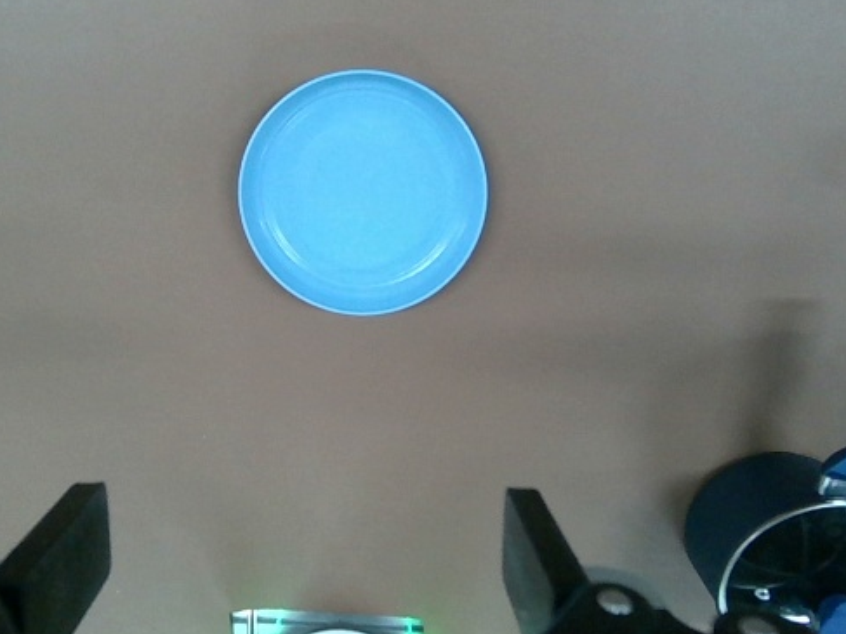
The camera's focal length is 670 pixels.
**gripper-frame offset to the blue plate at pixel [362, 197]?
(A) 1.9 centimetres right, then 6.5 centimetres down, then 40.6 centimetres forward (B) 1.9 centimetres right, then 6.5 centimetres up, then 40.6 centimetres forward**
(B) 1.9 centimetres right, then 6.5 centimetres up, then 40.6 centimetres forward

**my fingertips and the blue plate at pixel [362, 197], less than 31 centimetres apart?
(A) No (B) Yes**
(A) No

